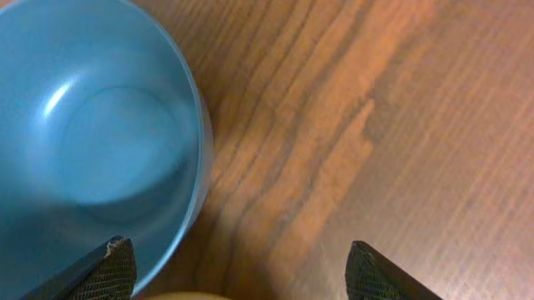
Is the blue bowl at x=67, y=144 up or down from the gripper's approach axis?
Down
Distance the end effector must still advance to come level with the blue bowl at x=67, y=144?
151 millimetres
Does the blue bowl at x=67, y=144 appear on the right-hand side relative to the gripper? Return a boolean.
False
